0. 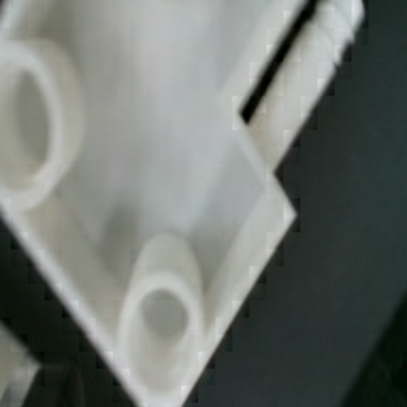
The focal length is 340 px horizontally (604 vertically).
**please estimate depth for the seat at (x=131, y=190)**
0.149 metres

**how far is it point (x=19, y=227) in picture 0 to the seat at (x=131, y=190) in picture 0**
0.044 metres

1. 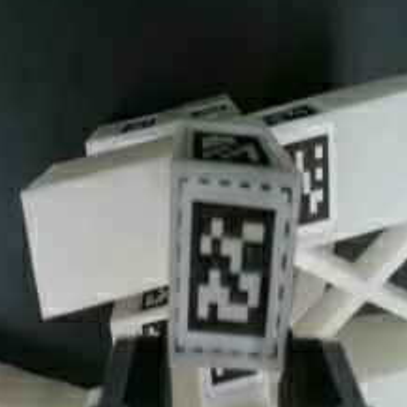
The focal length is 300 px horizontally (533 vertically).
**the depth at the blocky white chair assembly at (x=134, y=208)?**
0.111 metres

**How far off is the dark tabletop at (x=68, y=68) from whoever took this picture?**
0.199 metres

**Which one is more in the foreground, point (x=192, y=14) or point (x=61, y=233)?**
point (x=61, y=233)

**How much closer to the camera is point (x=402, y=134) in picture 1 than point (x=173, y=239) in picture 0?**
0.038 metres

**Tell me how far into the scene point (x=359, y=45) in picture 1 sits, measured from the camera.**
0.203 metres

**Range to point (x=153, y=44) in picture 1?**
0.198 metres

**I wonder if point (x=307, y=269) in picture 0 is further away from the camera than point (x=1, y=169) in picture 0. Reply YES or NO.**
YES

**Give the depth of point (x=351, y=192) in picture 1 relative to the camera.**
0.113 metres

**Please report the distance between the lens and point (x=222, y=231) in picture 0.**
0.152 metres

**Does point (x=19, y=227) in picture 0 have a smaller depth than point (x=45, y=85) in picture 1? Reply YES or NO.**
YES

